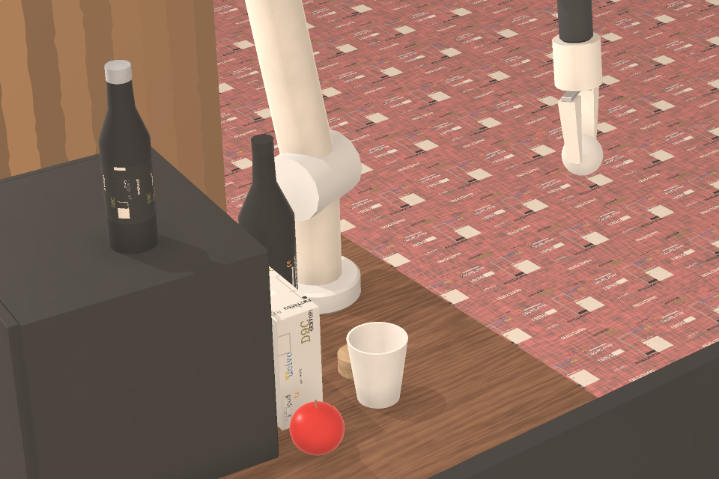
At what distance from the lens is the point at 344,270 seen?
2759mm

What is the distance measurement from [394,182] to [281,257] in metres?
1.877

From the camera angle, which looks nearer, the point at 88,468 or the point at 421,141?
the point at 88,468

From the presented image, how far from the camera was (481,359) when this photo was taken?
260.9 cm

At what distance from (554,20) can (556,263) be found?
4.389ft

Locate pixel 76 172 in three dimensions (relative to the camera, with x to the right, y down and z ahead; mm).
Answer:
(-364, -86, 2473)

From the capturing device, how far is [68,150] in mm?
2988

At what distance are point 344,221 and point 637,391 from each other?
8.550 ft

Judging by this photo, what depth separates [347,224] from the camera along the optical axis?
4277mm

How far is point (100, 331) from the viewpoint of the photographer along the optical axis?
2203 millimetres

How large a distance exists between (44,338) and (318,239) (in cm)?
61.0

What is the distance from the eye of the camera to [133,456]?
2303 mm

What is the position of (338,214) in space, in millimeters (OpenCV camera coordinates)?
(-29, -35, 2700)

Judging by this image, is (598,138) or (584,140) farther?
(598,138)

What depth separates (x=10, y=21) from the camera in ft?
9.307

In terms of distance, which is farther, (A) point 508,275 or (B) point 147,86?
(A) point 508,275

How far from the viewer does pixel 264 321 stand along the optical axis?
7.608 feet

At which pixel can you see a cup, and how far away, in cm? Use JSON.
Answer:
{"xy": [377, 362], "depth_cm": 246.5}
